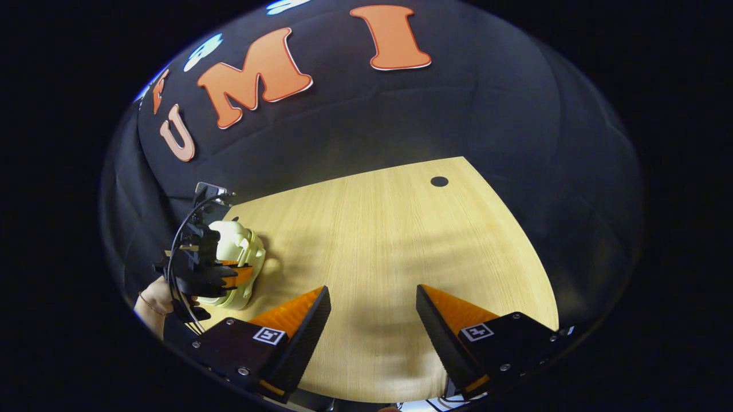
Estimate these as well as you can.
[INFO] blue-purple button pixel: Can't see any blue-purple button
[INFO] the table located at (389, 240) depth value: 16.2 inches
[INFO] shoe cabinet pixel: No shoe cabinet in view
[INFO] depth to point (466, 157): 22.3 inches
